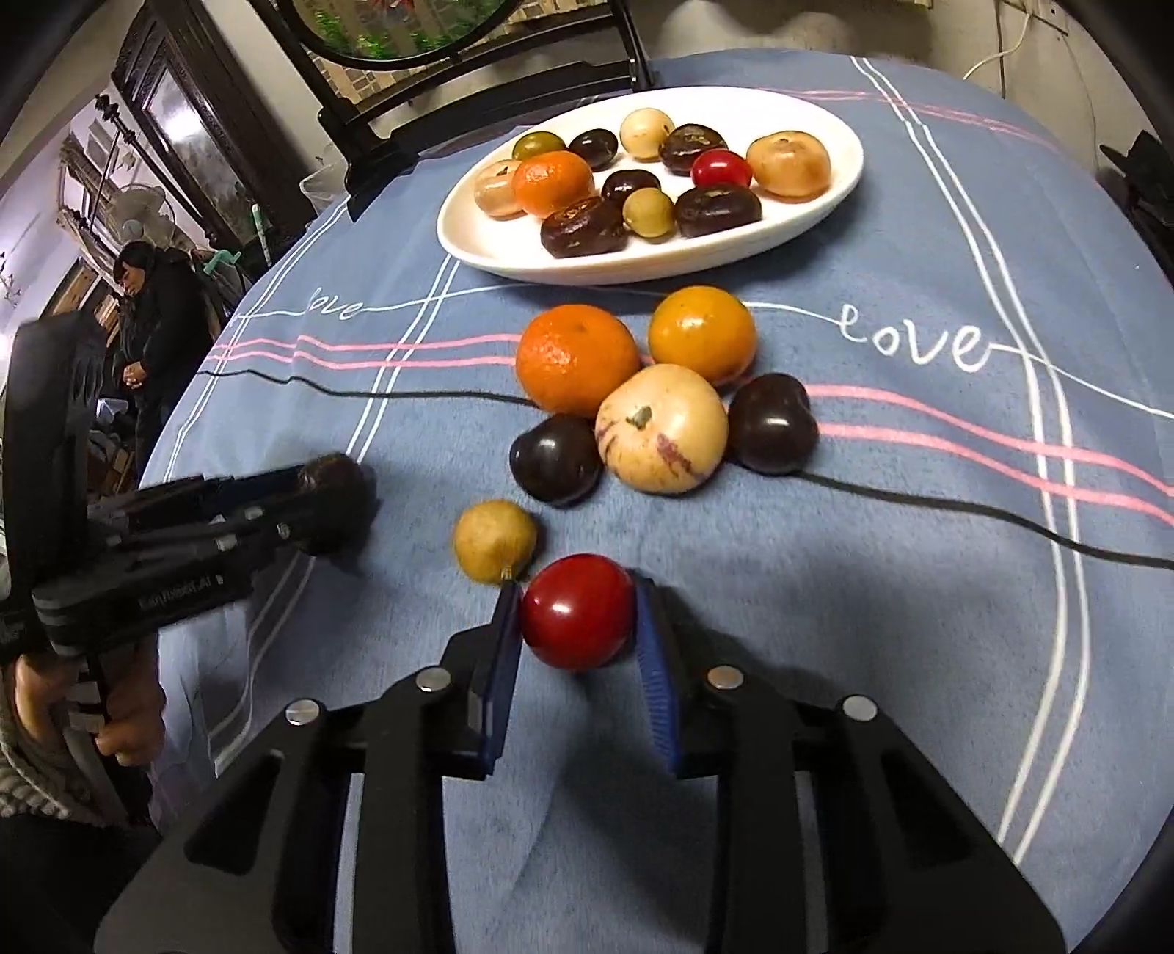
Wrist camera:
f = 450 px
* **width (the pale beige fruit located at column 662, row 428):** 4 cm
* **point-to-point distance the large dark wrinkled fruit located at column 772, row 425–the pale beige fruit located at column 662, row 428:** 3 cm
